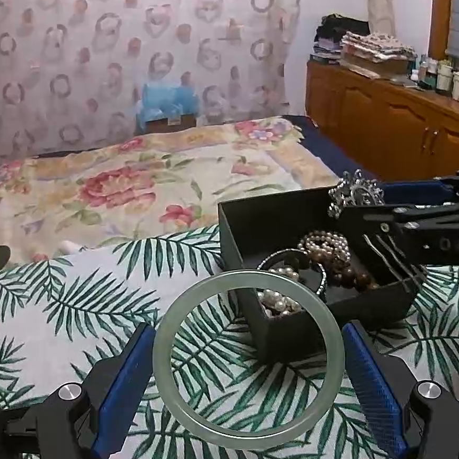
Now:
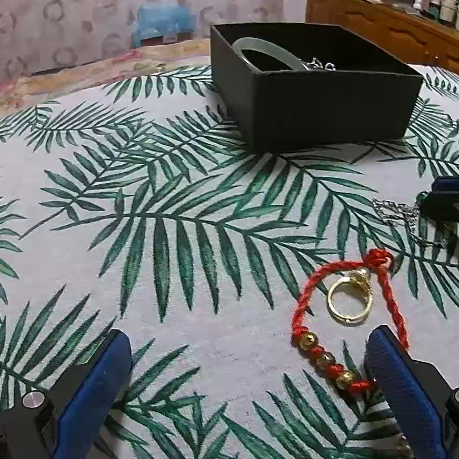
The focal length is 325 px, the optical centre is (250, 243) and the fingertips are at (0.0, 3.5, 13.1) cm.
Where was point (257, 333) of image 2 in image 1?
out of view
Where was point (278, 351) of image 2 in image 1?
out of view
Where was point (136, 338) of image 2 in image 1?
out of view
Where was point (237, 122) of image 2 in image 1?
[248, 321]
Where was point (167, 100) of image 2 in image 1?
[179, 281]
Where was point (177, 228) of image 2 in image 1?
[203, 450]
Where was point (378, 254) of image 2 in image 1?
out of view
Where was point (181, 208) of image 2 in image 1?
[205, 428]
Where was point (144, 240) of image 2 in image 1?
out of view
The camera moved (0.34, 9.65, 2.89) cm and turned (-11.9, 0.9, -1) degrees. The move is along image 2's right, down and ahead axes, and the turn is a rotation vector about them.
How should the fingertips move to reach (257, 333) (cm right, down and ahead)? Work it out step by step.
Match in image 1: out of view, so can't triangulate
Depth by eye: about 12.9 cm
Right of the camera = (x - centre x) * depth / focal length = (257 - 250) * 12.9 / 325 = 0.3 cm
Down from the camera = (y - centre y) * depth / focal length = (333 - 243) * 12.9 / 325 = 3.6 cm
From the fingertips = (right, down, depth) - fingertips = (0.3, 3.6, 12.9) - (0.0, 3.5, 13.1) = (0.3, 0.1, -0.2) cm
Is that point where the fingertips would close? yes
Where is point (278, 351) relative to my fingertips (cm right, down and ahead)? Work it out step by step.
Match in image 1: out of view, so can't triangulate
Depth by eye: about 12.4 cm
Right of the camera: about 1.1 cm
Down from the camera: about 4.3 cm
From the fingertips = (right, down, depth) - fingertips = (1.1, 4.3, 12.4) - (0.0, 3.5, 13.1) = (1.1, 0.8, -0.7) cm
Is that point where the fingertips would close? yes
